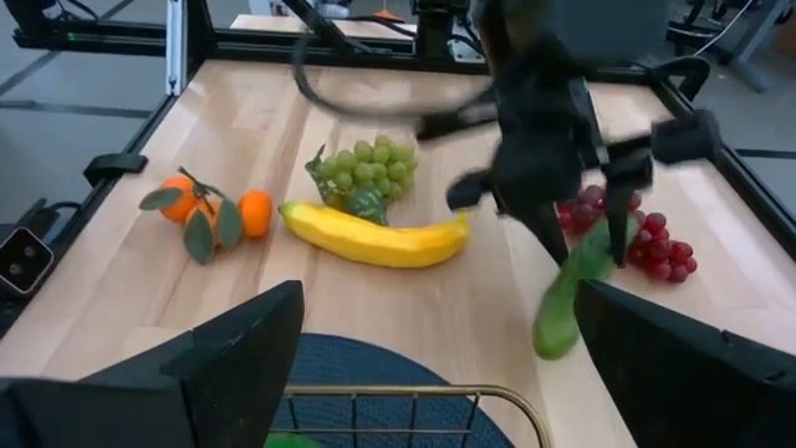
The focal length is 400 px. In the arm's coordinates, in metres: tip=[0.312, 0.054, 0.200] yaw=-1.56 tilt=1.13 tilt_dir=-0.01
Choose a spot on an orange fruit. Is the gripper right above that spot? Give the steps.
Orange fruit: at (255, 200)
Where the gripper would land: below the picture
Gap right in the picture ≈ -0.140 m
Gap up in the picture ≈ 0.214 m
Picture right, in the arm's axes = (cos(yaw), sin(yaw)) = (cos(-1.56), sin(-1.56)) = (0.011, -1.000)
Picture up, in the arm's axes = (-sin(yaw), cos(yaw)) = (1.000, 0.011)
Move = gap right × picture right + gap up × picture up = -0.140 × (0.011, -1.000) + 0.214 × (1.000, 0.011) = (0.212, 0.142) m
Goal = tip + move = (0.312, 0.054) + (0.212, 0.142) = (0.524, 0.196) m
Distance to move = √(0.212² + 0.142²) = 0.255 m
Lined up (within 0.02 m)? 0.255 ≥ 0.02, so no
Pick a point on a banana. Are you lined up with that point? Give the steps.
Banana: at (368, 243)
Where the gripper would land: below the picture
Gap right in the picture ≈ -0.033 m
Gap up in the picture ≈ 0.177 m
Picture right, in the arm's axes = (cos(yaw), sin(yaw)) = (cos(-1.56), sin(-1.56)) = (0.011, -1.000)
Picture up, in the arm's axes = (-sin(yaw), cos(yaw)) = (1.000, 0.011)
Move = gap right × picture right + gap up × picture up = -0.033 × (0.011, -1.000) + 0.177 × (1.000, 0.011) = (0.177, 0.035) m
Goal = tip + move = (0.312, 0.054) + (0.177, 0.035) = (0.489, 0.089) m
Distance to move = √(0.177² + 0.035²) = 0.180 m
Lined up (within 0.02 m)? 0.180 ≥ 0.02, so no
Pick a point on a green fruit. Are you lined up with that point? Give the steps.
Green fruit: at (363, 151)
Where the gripper would land: below the picture
Gap right in the picture ≈ -0.042 m
Gap up in the picture ≈ 0.271 m
Picture right, in the arm's axes = (cos(yaw), sin(yaw)) = (cos(-1.56), sin(-1.56)) = (0.011, -1.000)
Picture up, in the arm's axes = (-sin(yaw), cos(yaw)) = (1.000, 0.011)
Move = gap right × picture right + gap up × picture up = -0.042 × (0.011, -1.000) + 0.271 × (1.000, 0.011) = (0.271, 0.045) m
Goal = tip + move = (0.312, 0.054) + (0.271, 0.045) = (0.583, 0.099) m
Distance to move = √(0.271² + 0.045²) = 0.275 m
Lined up (within 0.02 m)? 0.275 ≥ 0.02, so no
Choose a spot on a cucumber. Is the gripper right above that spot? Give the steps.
Cucumber: at (590, 265)
Where the gripper would land: below the picture
Gap right in the picture ≈ 0.138 m
Gap up in the picture ≈ 0.127 m
Picture right, in the arm's axes = (cos(yaw), sin(yaw)) = (cos(-1.56), sin(-1.56)) = (0.011, -1.000)
Picture up, in the arm's axes = (-sin(yaw), cos(yaw)) = (1.000, 0.011)
Move = gap right × picture right + gap up × picture up = 0.138 × (0.011, -1.000) + 0.127 × (1.000, 0.011) = (0.129, -0.137) m
Goal = tip + move = (0.312, 0.054) + (0.129, -0.137) = (0.441, -0.083) m
Distance to move = √(0.129² + (-0.137)²) = 0.188 m
Lined up (within 0.02 m)? 0.188 ≥ 0.02, so no
